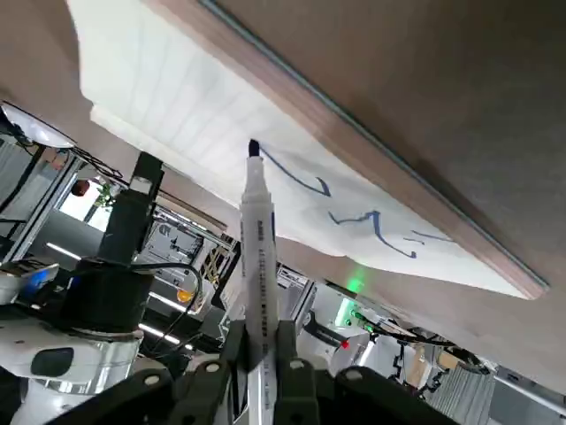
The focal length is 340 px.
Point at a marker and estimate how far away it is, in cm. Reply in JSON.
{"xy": [258, 235], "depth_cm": 13.4}
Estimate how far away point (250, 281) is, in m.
0.14
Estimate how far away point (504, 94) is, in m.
0.07
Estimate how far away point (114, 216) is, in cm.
27.9
